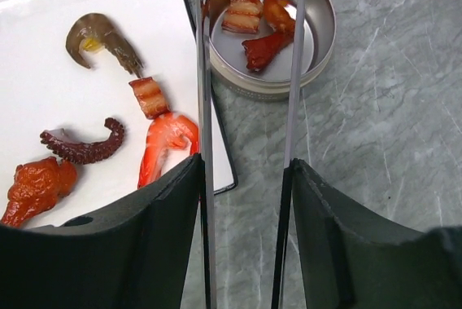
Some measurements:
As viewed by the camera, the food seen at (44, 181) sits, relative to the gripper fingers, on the left.
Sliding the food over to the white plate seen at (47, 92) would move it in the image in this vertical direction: up.
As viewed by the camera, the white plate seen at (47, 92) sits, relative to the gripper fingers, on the left.
